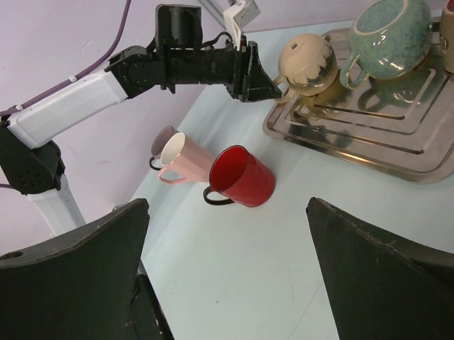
Operator: If the tan mug located at column 308, row 63 slid sideways at a constant speed, which way, left or right, would get it out of the photo later?
Robot: left
Operator: If the robot's leftward approach in the camera view was meant to end in line with the red mug located at column 256, row 184, which error did it make, stopped short or overshot?
Robot: overshot
